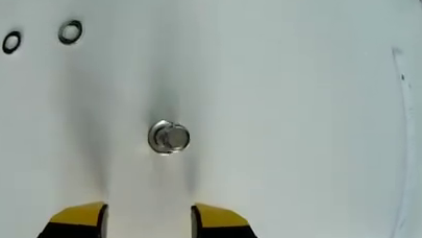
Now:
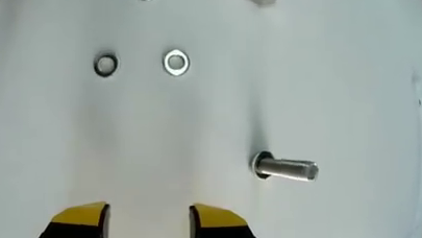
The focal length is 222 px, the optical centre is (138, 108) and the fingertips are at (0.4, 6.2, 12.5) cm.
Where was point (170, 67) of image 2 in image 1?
[66, 38]
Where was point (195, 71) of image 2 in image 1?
[90, 41]
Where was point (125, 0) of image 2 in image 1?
out of view
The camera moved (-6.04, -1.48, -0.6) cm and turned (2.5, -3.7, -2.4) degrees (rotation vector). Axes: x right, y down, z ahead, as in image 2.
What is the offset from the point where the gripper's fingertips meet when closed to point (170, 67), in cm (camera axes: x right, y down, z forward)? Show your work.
Same point in image 1: (66, 38)
Lens distortion: small
With the camera's turn undone = (66, 38) rotated by (-2.5, 3.7, 2.4) degrees = (85, 47)
Parallax in x = 85 - 170 = -85 px
Pixels from centre = 85 - 138 = -53 px
Depth = (focal length × move right - pixels from centre × move ahead) / parallax = (222 × (-6.04) - (-53) × (-0.6)) / (-85) = (-1340.88 - 31.8) / (-85) = -1372.68 / (-85) = 16.1 cm
Right of the camera = (x - centre x) × depth / focal length = (170 - 138) × 16.1 / 222 = 2.3 cm
Down from the camera = (y - centre y) × depth / focal length = (67 - 108) × 16.1 / 222 = -3.0 cm
From the fingertips = (right, down, depth) - fingertips = (2.3, -3.0, 16.1) - (0.4, 6.2, 12.5) = (1.9, -9.2, 3.6) cm
Between the fingers? no
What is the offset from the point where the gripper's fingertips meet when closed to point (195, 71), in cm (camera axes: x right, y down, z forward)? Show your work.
Same point in image 1: (90, 41)
Lens distortion: small
With the camera's turn undone = (90, 41) rotated by (-2.5, 3.7, 2.4) degrees = (108, 51)
Parallax in x = 108 - 195 = -87 px
Pixels from centre = 108 - 138 = -30 px
Depth = (focal length × move right - pixels from centre × move ahead) / parallax = (222 × (-6.04) - (-30) × (-0.6)) / (-87) = (-1340.88 - 18) / (-87) = -1358.88 / (-87) = 15.6 cm
Right of the camera ≈ 4.2 cm
Down from the camera ≈ -2.7 cm
From the fingertips = (right, down, depth) - fingertips = (4.2, -2.7, 15.6) - (0.4, 6.2, 12.5) = (3.8, -8.9, 3.1) cm
Between the fingers? no
